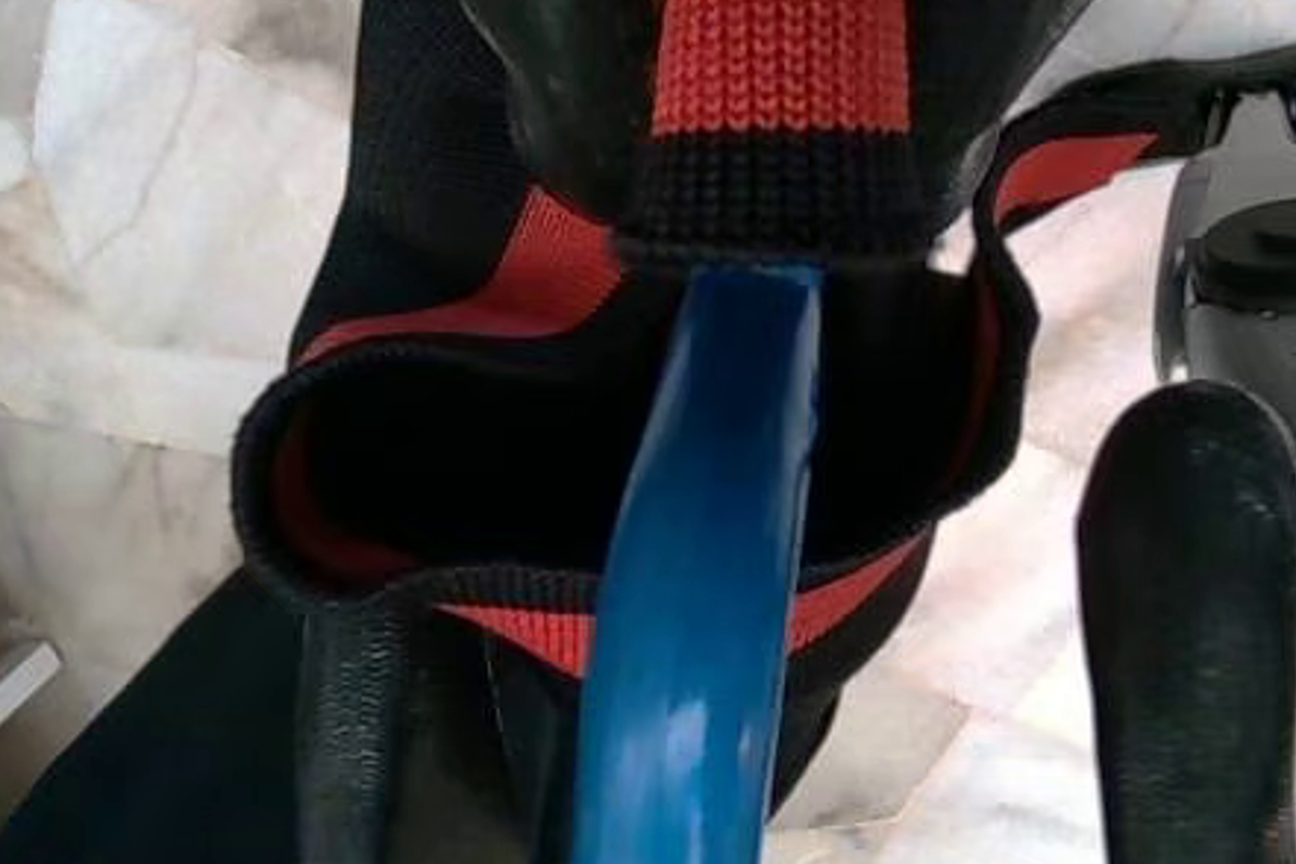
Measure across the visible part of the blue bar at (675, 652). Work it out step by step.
True size ≈ 1.1 cm
Edges: (593, 642), (783, 665)
Size in the image = √((783 - 593)² + (665 - 642)²) = 191 px
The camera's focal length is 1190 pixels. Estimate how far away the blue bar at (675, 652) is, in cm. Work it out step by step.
Depth = focal length · true size / size in the image = 1190 · 1.1 / 191 = 6.9 cm
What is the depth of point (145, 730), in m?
0.715
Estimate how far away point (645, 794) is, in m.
0.063
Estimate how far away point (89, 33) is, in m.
0.884
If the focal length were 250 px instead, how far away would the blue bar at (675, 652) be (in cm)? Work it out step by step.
Depth = focal length · true size / size in the image = 250 · 1.1 / 191 = 1.4 cm
